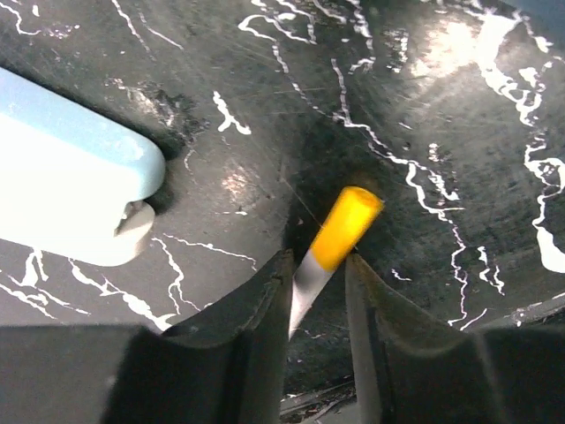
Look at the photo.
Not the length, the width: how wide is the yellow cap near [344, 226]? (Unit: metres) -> About 0.014 metres, judging by the image.
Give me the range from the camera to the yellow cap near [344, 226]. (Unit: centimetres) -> Maybe 13.0 centimetres.
